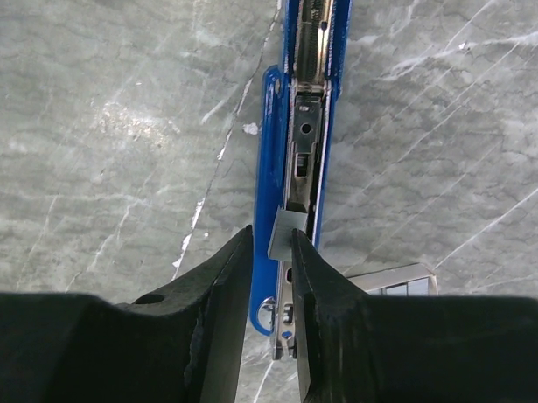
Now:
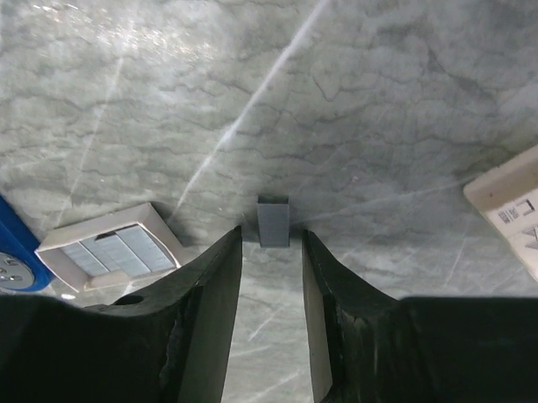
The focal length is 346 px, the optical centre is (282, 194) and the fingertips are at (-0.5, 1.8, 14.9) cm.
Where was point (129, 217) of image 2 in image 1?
[416, 272]
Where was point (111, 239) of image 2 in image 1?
[399, 288]
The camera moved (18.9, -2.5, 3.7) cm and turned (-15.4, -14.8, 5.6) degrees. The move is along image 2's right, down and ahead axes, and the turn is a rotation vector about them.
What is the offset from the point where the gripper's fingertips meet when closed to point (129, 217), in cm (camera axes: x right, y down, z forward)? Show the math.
Same point in image 1: (416, 272)
Lens distortion: small
Corrected for the turn = (416, 272) rotated by (15.4, 14.8, -5.6) degrees = (533, 162)
Disparity in x = 533 - 129 = 404 px
Pixels from centre = 533 - 282 = 251 px
Depth = (focal length × move right - pixels from centre × move ahead) / disparity = (346 × 18.9 - 251 × 3.7) / 404 = (6539.4 - 928.7) / 404 = 5610.7 / 404 = 13.9 cm
Right of the camera = (x - centre x) × depth / focal length = (129 - 282) × 13.9 / 346 = -6.1 cm
Down from the camera = (y - centre y) × depth / focal length = (217 - 194) × 13.9 / 346 = 0.9 cm
From the fingertips = (right, down, depth) - fingertips = (-6.1, 0.9, 13.9) - (-0.5, 1.8, 14.9) = (-5.6, -0.9, -1.0) cm
Between the fingers? no
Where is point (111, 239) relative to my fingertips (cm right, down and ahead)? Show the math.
Same point in image 1: (399, 288)
Lens distortion: small
Corrected for the turn = (399, 288) rotated by (15.4, 14.8, -5.6) degrees = (510, 181)
Disparity in x = 510 - 111 = 399 px
Pixels from centre = 510 - 282 = 228 px
Depth = (focal length × move right - pixels from centre × move ahead) / disparity = (346 × 18.9 - 228 × 3.7) / 399 = (6539.4 - 843.6) / 399 = 5695.8 / 399 = 14.3 cm
Right of the camera = (x - centre x) × depth / focal length = (111 - 282) × 14.3 / 346 = -7.1 cm
Down from the camera = (y - centre y) × depth / focal length = (239 - 194) × 14.3 / 346 = 1.9 cm
From the fingertips = (right, down, depth) - fingertips = (-7.1, 1.9, 14.3) - (-0.5, 1.8, 14.9) = (-6.6, 0.1, -0.6) cm
Between the fingers? no
